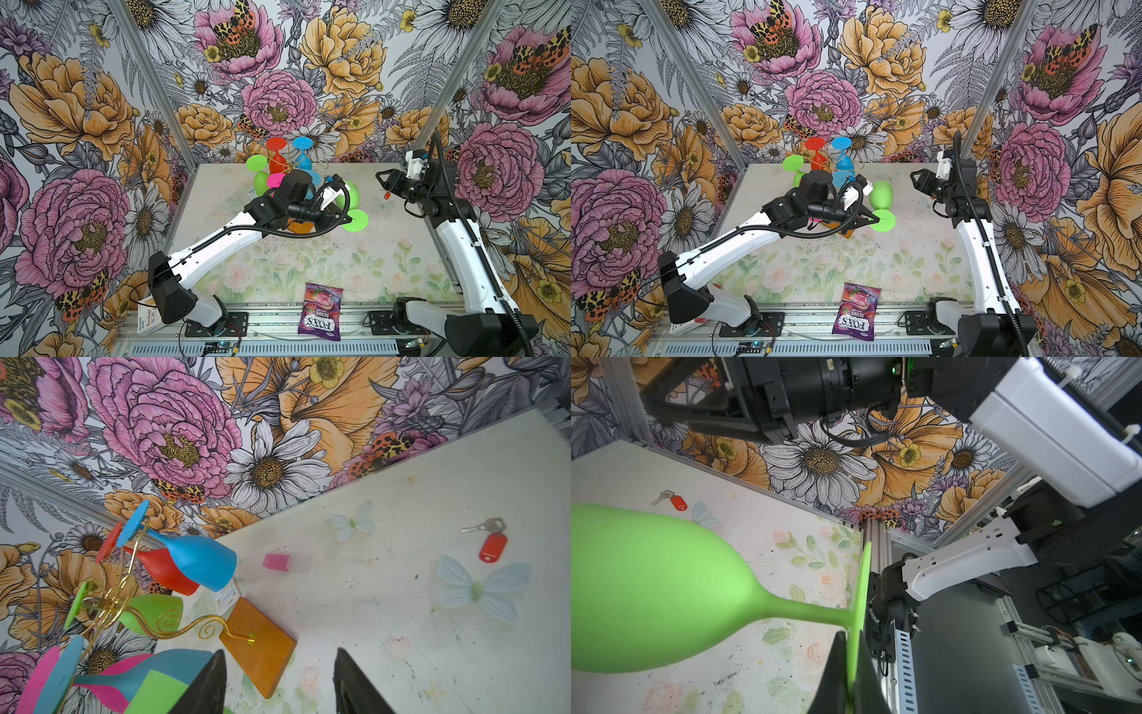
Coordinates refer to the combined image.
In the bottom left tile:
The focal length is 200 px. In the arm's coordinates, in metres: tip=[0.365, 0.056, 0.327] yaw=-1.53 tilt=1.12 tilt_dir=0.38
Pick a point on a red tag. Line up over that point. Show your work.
Red tag: pixel (491, 545)
Where the gripper would land: (395, 670)
Offset right in the picture ~ 0.178 m
Offset up in the picture ~ 0.155 m
Picture right, in the arm's axes = (cos(yaw), sin(yaw)) = (cos(-1.53), sin(-1.53)) = (0.041, -0.999)
Picture up, in the arm's axes = (-sin(yaw), cos(yaw)) = (0.999, 0.041)
Move = offset right * picture right + offset up * picture up = 0.178 * (0.041, -0.999) + 0.155 * (0.999, 0.041) = (0.162, -0.171) m
Goal = tip + move = (0.365, 0.056) + (0.162, -0.171) = (0.527, -0.115) m
Length of the move = sqrt(0.162**2 + (-0.171)**2) = 0.236 m
Already lined up (within 0.02 m)? 0.236 >= 0.02, so no
